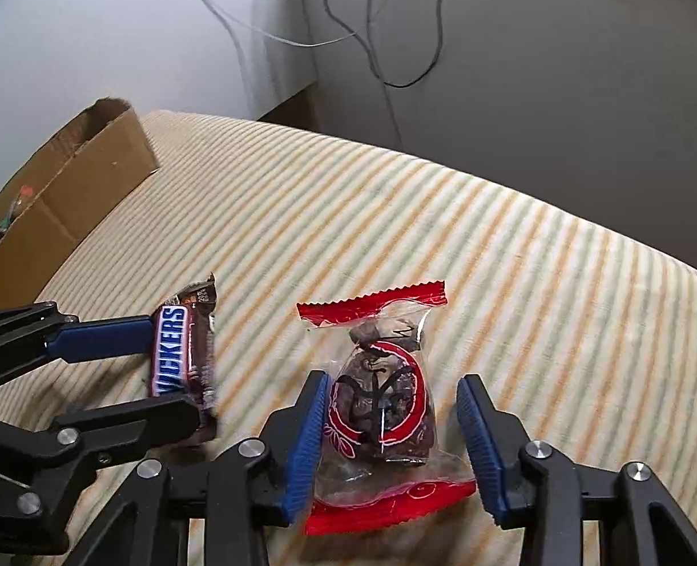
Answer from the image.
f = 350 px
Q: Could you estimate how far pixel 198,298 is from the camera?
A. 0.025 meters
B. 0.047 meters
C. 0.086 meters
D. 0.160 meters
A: D
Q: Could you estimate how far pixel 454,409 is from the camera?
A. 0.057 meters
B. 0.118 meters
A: B
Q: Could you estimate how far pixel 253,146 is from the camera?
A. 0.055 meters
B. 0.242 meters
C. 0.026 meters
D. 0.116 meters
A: B
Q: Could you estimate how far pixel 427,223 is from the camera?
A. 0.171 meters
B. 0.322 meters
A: A
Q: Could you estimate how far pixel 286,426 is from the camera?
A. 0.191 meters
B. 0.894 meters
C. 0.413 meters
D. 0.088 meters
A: D
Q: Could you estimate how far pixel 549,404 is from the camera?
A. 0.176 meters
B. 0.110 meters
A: B
